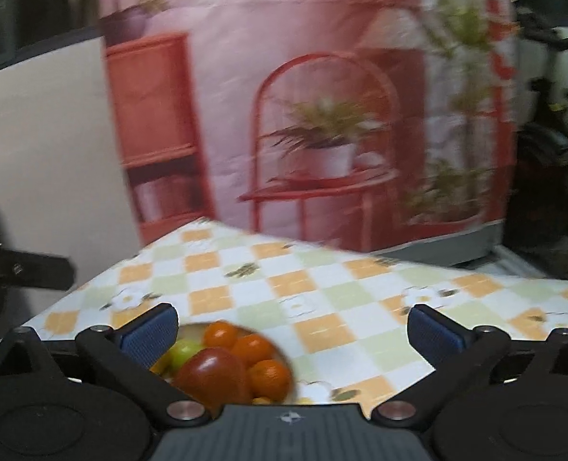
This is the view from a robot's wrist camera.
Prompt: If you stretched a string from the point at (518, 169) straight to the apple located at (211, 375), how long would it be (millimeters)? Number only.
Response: 1321

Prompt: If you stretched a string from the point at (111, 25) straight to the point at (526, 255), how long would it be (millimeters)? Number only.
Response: 1546

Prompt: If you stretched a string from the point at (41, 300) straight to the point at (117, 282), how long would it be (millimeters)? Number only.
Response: 1003

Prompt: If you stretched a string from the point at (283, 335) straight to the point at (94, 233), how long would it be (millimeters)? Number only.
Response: 1022

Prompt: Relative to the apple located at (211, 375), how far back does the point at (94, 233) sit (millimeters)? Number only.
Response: 906

